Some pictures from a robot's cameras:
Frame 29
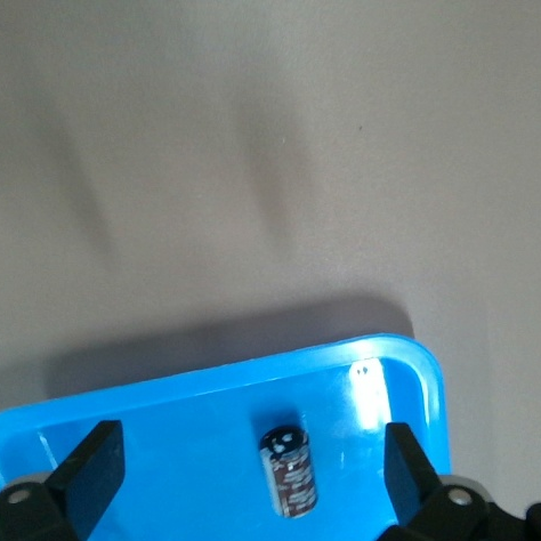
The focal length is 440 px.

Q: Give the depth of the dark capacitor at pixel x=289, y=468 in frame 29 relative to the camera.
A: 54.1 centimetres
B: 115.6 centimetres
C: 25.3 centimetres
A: C
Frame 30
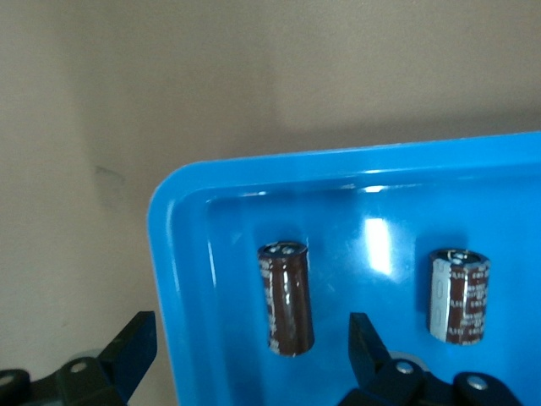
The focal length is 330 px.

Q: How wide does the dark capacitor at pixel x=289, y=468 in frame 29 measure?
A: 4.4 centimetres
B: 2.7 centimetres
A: B
